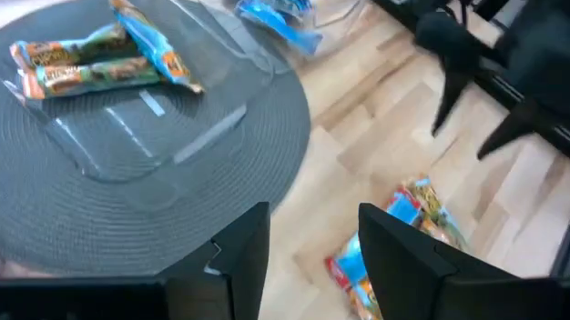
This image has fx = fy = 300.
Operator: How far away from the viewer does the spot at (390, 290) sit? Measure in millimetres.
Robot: Depth: 79 millimetres.
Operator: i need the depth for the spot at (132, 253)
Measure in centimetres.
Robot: Depth: 26.4 centimetres.
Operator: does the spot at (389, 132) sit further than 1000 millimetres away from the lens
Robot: no
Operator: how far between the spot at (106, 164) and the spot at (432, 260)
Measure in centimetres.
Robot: I'd say 31.3 centimetres.
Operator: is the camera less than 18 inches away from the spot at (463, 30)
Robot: yes
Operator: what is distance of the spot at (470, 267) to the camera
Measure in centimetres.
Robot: That's 6.0 centimetres.
